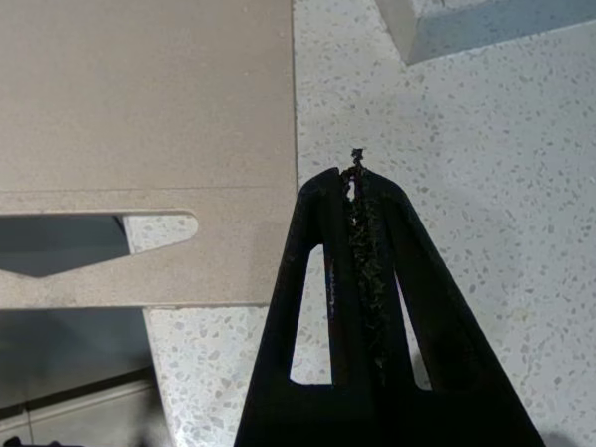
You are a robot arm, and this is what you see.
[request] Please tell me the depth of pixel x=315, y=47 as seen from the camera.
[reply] The distance between the lens and pixel x=315, y=47 is 14.3 inches.
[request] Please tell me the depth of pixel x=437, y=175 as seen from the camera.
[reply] The distance between the lens and pixel x=437, y=175 is 13.2 inches.
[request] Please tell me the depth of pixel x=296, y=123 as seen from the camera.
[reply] The distance between the lens and pixel x=296, y=123 is 13.5 inches.
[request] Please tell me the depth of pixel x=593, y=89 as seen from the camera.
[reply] The distance between the lens and pixel x=593, y=89 is 14.2 inches.
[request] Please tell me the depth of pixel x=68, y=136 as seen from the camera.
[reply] The distance between the lens and pixel x=68, y=136 is 13.3 inches.
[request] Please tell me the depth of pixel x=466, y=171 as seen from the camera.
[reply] The distance between the lens and pixel x=466, y=171 is 13.3 inches.
